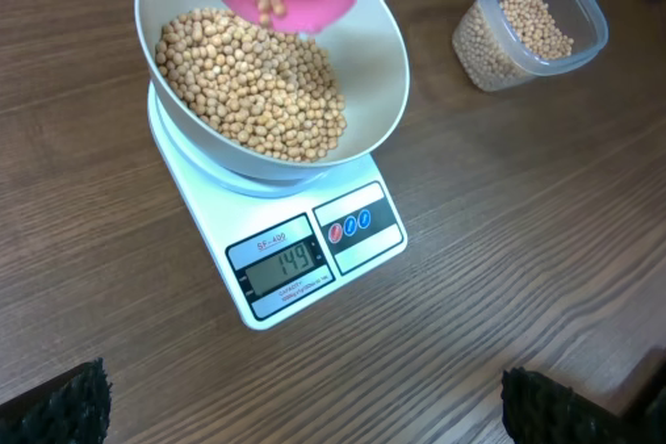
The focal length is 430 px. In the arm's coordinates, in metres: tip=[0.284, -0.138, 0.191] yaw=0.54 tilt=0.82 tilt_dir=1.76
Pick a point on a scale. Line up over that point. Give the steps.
Scale: pixel (296, 234)
Spot straight below the gripper: (206, 374)
Error right in the image ≈ 0.053 m
Error up in the image ≈ 0.096 m
Image right, in the arm's axes = (cos(yaw), sin(yaw)) = (cos(0.54), sin(0.54)) = (0.858, 0.514)
Image up, in the arm's axes = (-sin(yaw), cos(yaw)) = (-0.514, 0.858)
Move = error right · image right + error up · image up = 0.053 · (0.858, 0.514) + 0.096 · (-0.514, 0.858) = (-0.004, 0.110) m
Goal = tip + move = (0.284, -0.138) + (-0.004, 0.110) = (0.280, -0.028) m
Length of the move = √((-0.004)² + 0.110²) = 0.110 m
Lined up already (within 0.02 m)? 0.110 ≥ 0.02, so no
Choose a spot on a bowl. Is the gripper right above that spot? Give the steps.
Bowl: pixel (360, 40)
Spot straight below the gripper: (206, 374)
Error right in the image ≈ 0.079 m
Error up in the image ≈ 0.229 m
Image right, in the arm's axes = (cos(yaw), sin(yaw)) = (cos(0.54), sin(0.54)) = (0.858, 0.514)
Image up, in the arm's axes = (-sin(yaw), cos(yaw)) = (-0.514, 0.858)
Move = error right · image right + error up · image up = 0.079 · (0.858, 0.514) + 0.229 · (-0.514, 0.858) = (-0.050, 0.237) m
Goal = tip + move = (0.284, -0.138) + (-0.050, 0.237) = (0.234, 0.099) m
Length of the move = √((-0.050)² + 0.237²) = 0.242 m
Lined up (within 0.02 m)? 0.242 ≥ 0.02, so no
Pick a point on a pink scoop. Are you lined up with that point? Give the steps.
Pink scoop: pixel (298, 21)
Spot straight below the gripper: (206, 374)
Error right in the image ≈ 0.022 m
Error up in the image ≈ 0.194 m
Image right, in the arm's axes = (cos(yaw), sin(yaw)) = (cos(0.54), sin(0.54)) = (0.858, 0.514)
Image up, in the arm's axes = (-sin(yaw), cos(yaw)) = (-0.514, 0.858)
Move = error right · image right + error up · image up = 0.022 · (0.858, 0.514) + 0.194 · (-0.514, 0.858) = (-0.081, 0.178) m
Goal = tip + move = (0.284, -0.138) + (-0.081, 0.178) = (0.203, 0.040) m
Length of the move = √((-0.081)² + 0.178²) = 0.196 m
Lined up (within 0.02 m)? 0.196 ≥ 0.02, so no
